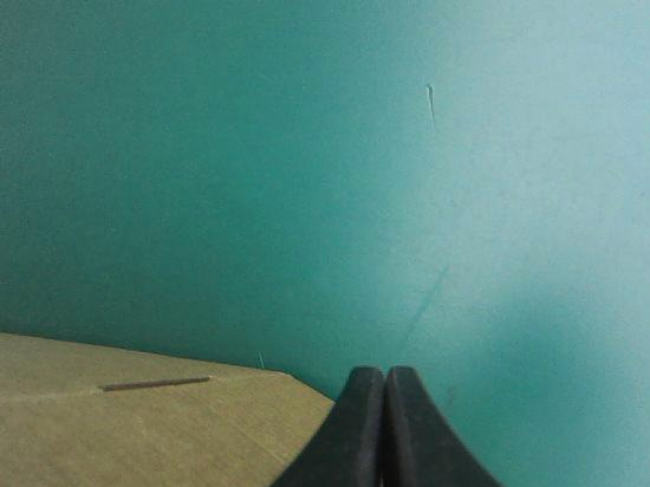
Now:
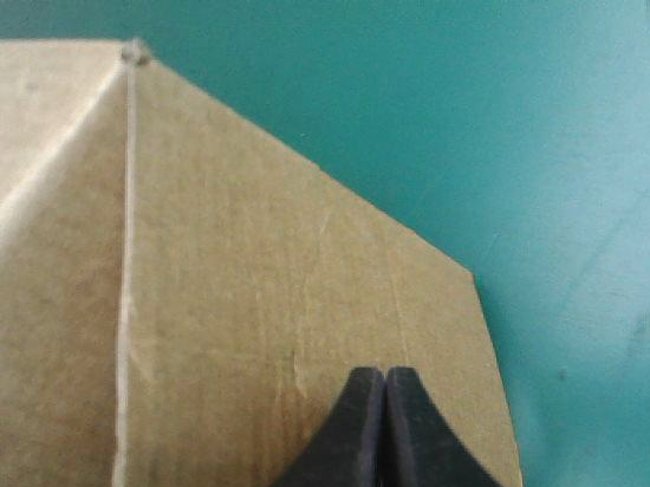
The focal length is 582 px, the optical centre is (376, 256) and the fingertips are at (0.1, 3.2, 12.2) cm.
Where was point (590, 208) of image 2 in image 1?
[397, 290]
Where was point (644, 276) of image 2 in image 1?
[450, 350]
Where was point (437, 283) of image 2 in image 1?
[269, 398]
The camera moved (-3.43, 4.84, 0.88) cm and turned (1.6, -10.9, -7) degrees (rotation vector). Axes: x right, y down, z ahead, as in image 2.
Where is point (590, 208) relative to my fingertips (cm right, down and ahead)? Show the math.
Same point in image 1: (397, 290)
Lens distortion: small
Corrected for the turn = (397, 290) rotated by (-1.6, 10.9, 7) degrees = (504, 317)
Shift in y = 317 - 208 = 109 px
Pixels from centre = 317 - 256 = 61 px
Depth = (focal length * move down - pixels from centre * move ahead) / shift = (582 * 4.84 - 61 * 0.88) / 109 = (2816.88 - 53.68) / 109 = 2763.2 / 109 = 25.4 cm
Right of the camera = (x - centre x) * depth / focal length = (590 - 376) * 25.4 / 582 = 9.3 cm
Down from the camera = (y - centre y) * depth / focal length = (208 - 256) * 25.4 / 582 = -2.1 cm
Offset = (right, down, depth) - fingertips = (9.3, -2.1, 25.4) - (0.1, 3.2, 12.2) = (9.2, -5.3, 13.2) cm
Is that point where the fingertips would close? no
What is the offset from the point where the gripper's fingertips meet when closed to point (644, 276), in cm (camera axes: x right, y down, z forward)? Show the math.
Same point in image 1: (450, 350)
Lens distortion: small
Corrected for the turn = (450, 350) rotated by (-1.6, 10.9, 7) degrees = (553, 387)
Shift in y = 387 - 276 = 111 px
Pixels from centre = 387 - 256 = 131 px
Depth = (focal length * move down - pixels from centre * move ahead) / shift = (582 * 4.84 - 131 * 0.88) / 111 = (2816.88 - 115.28) / 111 = 2701.6 / 111 = 24.3 cm
Right of the camera = (x - centre x) * depth / focal length = (644 - 376) * 24.3 / 582 = 11.2 cm
Down from the camera = (y - centre y) * depth / focal length = (276 - 256) * 24.3 / 582 = 0.8 cm
Offset = (right, down, depth) - fingertips = (11.2, 0.8, 24.3) - (0.1, 3.2, 12.2) = (11.1, -2.4, 12.1) cm
Is that point where the fingertips would close? no
